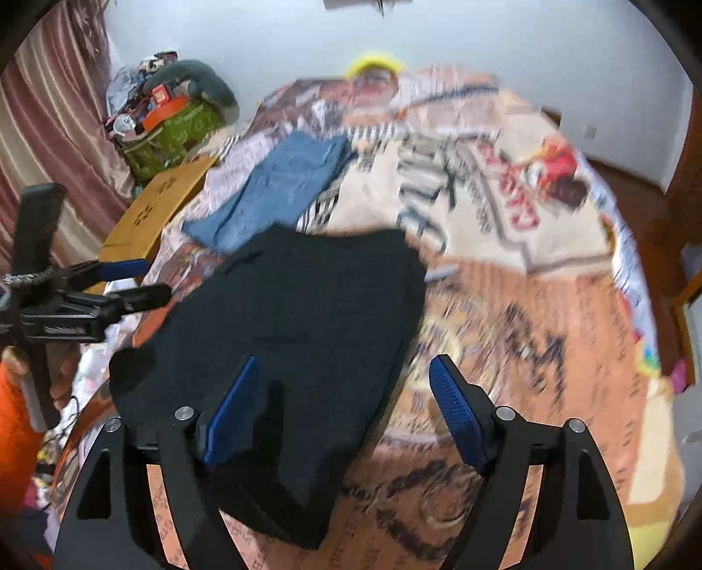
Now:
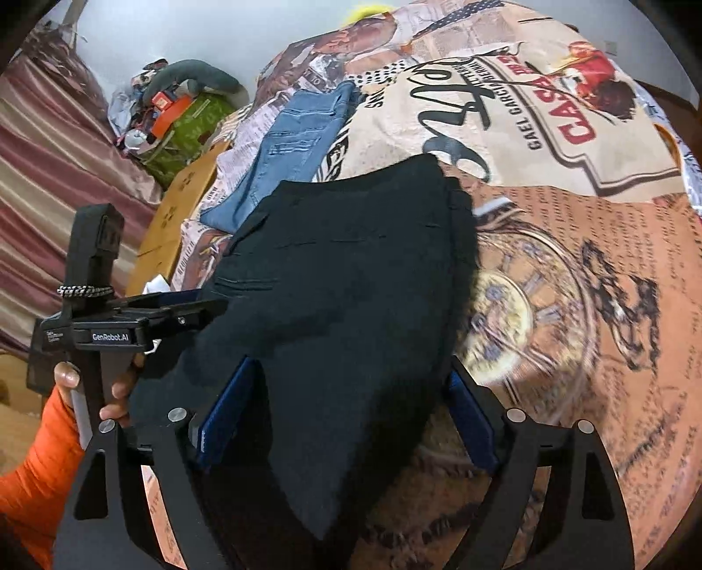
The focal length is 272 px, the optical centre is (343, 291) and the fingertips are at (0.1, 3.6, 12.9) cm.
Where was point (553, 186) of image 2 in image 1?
[493, 262]
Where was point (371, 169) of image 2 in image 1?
[353, 227]
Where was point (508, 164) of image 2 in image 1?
[462, 241]
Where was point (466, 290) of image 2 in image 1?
[414, 331]
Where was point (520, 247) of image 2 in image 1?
[458, 304]
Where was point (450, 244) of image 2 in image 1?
[408, 298]
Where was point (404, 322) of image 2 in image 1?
[366, 350]
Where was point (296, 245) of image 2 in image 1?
[285, 282]
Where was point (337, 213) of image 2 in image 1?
[327, 262]
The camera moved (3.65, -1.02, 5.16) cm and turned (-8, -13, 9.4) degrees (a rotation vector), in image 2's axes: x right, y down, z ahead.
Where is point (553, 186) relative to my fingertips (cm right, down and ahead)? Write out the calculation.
Same point in image 1: (493, 262)
Lens distortion: too large to triangulate
Depth ≈ 15.0 cm
Right of the camera ≈ 16.1 cm
Down from the camera ≈ -8.1 cm
Offset = (right, down, depth) - fingertips = (16.1, -8.1, 15.0) - (0.1, 3.6, 12.9) = (16.0, -11.7, 2.1) cm
Is that point where the fingertips would close? no
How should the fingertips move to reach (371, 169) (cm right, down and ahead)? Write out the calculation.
Same point in image 1: (353, 227)
Lens distortion: small
Corrected for the turn = (353, 227) rotated by (8, 13, -9.4) degrees = (403, 176)
Shift in x = 403 - 371 = 32 px
Pixels from centre = 403 - 343 = 60 px
Depth = (focal length × move right - pixels from centre × move ahead) / shift = (272 × 3.65 - 60 × 5.16) / 32 = (992.8 - 309.6) / 32 = 683.2 / 32 = 21.4 cm
Right of the camera ≈ 2.4 cm
Down from the camera ≈ -10.4 cm
Offset = (right, down, depth) - fingertips = (2.4, -10.4, 21.4) - (0.1, 3.6, 12.9) = (2.3, -14.0, 8.5) cm
Is that point where the fingertips would close? no
